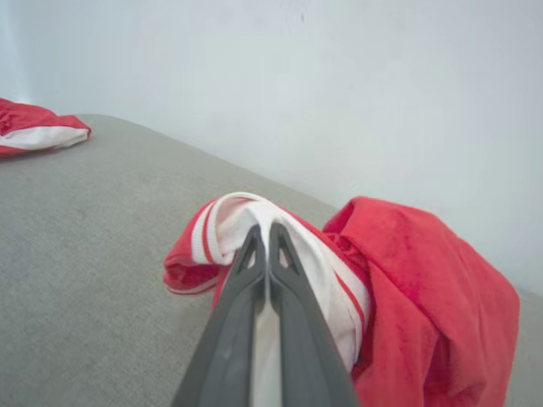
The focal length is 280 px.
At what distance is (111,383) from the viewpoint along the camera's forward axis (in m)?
0.166

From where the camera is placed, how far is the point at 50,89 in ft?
3.017

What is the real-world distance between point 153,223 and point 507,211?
57.6cm

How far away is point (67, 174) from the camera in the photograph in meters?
0.346

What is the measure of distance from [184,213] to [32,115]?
0.289 meters

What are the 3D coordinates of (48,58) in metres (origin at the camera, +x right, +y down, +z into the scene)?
(-0.683, -0.445, 0.868)

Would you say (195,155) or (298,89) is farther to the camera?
(298,89)

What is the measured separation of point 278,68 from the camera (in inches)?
22.51

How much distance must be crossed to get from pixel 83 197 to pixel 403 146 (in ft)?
1.675

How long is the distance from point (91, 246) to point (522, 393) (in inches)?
15.17

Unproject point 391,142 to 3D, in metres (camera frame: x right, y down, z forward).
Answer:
(0.225, -0.114, 0.525)

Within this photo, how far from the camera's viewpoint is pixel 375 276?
0.131m

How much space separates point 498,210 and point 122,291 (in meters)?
0.594

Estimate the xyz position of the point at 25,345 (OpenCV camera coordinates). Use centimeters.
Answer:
(-16.7, 9.6, 17.7)

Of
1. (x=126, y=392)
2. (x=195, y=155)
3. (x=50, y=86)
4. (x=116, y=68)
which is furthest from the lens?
(x=50, y=86)

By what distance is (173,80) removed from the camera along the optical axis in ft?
2.271

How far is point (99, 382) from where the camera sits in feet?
0.541

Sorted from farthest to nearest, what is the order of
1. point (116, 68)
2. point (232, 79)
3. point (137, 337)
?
point (116, 68) > point (232, 79) > point (137, 337)

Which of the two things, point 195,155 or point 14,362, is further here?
point 195,155

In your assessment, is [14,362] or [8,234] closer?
[14,362]

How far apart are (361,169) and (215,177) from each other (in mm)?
311

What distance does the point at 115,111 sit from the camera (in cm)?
82.0

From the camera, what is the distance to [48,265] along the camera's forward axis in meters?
0.230
